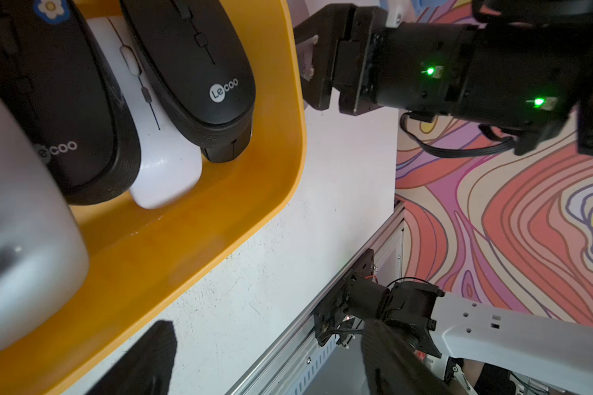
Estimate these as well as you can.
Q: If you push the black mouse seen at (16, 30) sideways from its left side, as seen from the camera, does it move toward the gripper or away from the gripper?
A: Toward the gripper.
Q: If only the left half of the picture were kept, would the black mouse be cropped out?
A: No.
